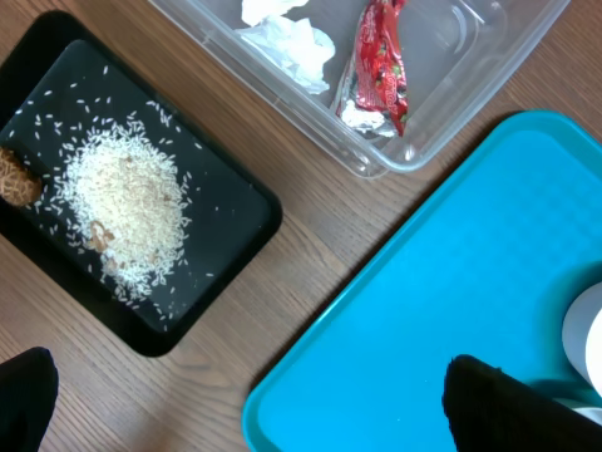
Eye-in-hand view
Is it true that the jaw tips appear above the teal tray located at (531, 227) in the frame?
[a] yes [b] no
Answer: [b] no
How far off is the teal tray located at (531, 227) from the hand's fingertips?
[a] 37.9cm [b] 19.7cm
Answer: [a] 37.9cm
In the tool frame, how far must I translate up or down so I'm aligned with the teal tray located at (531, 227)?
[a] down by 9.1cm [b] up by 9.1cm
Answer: [a] down by 9.1cm
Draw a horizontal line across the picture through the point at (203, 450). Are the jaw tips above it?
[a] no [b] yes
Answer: [b] yes
